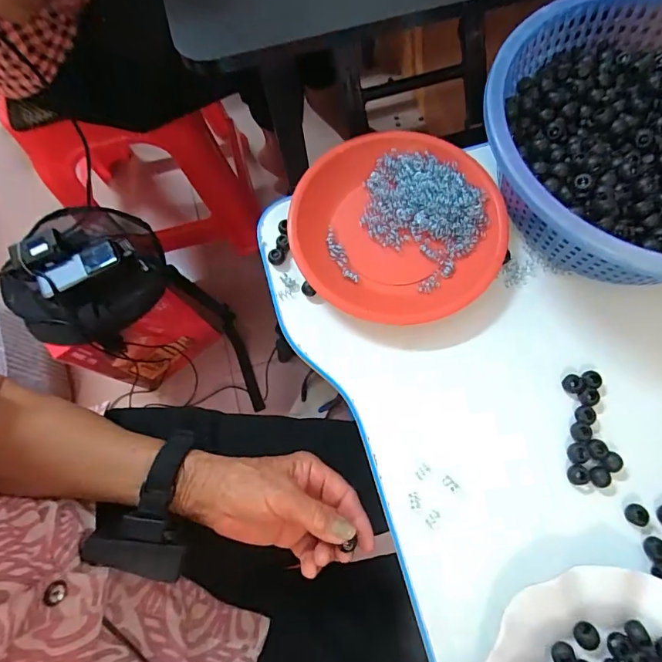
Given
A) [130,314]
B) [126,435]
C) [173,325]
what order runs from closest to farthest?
[126,435]
[130,314]
[173,325]

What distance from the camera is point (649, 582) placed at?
0.976 ft

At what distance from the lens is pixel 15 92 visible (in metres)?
0.626

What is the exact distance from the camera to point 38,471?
1.208 feet

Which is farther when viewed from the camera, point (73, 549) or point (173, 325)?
point (173, 325)

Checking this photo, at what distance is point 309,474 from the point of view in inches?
14.62

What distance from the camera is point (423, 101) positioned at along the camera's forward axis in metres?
1.292

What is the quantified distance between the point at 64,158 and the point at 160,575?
69.3cm

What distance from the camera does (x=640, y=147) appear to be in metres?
0.343

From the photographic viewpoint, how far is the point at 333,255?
0.402m

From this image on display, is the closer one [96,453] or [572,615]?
[572,615]

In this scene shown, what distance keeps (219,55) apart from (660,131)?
14.80 inches

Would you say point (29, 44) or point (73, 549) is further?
point (29, 44)

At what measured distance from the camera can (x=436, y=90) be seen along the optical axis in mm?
1238

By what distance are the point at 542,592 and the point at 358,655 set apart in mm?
231

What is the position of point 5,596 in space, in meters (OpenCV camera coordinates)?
(-0.193, 0.156, 0.284)

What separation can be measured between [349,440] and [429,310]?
0.185 meters

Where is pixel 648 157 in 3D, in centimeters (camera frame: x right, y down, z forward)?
(26.9, -14.8, 34.1)

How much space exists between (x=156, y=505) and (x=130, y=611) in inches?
3.19

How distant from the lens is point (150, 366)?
3.122 ft

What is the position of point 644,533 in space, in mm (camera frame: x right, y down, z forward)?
(235, 149, 320)

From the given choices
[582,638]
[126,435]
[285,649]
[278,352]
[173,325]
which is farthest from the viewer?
[278,352]

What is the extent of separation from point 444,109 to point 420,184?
1049 millimetres
